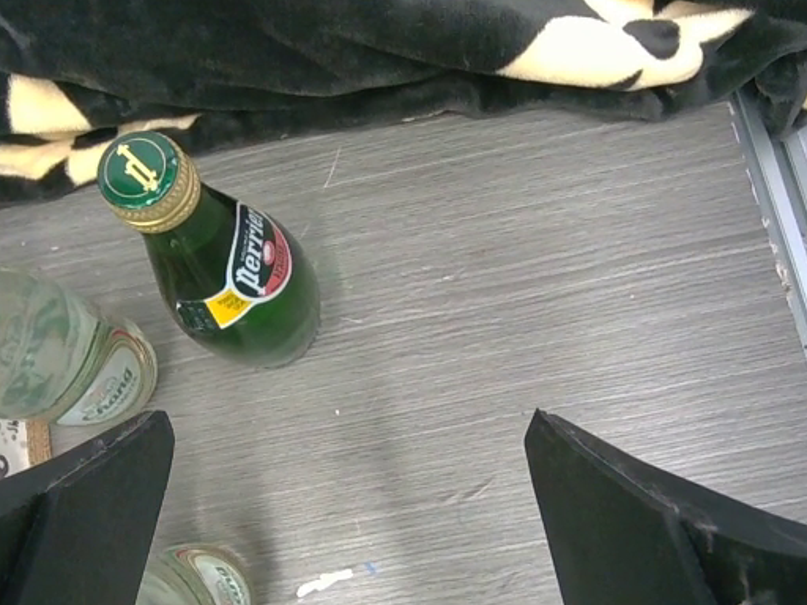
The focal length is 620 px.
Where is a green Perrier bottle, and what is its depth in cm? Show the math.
Location: (238, 267)
Edge pixels: (166, 299), (242, 203)
Apparent span = sqrt((242 - 166)^2 + (299 - 203)^2) = 122 px
Real span ≈ 4.8 cm
Distance = focal length * real span / apparent span = 620 * 4.8 / 122 = 24.4 cm
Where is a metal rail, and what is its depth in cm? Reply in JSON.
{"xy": [804, 281], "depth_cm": 34.3}
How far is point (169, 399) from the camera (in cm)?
35.8
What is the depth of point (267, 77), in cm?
32.3
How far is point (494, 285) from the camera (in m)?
0.353
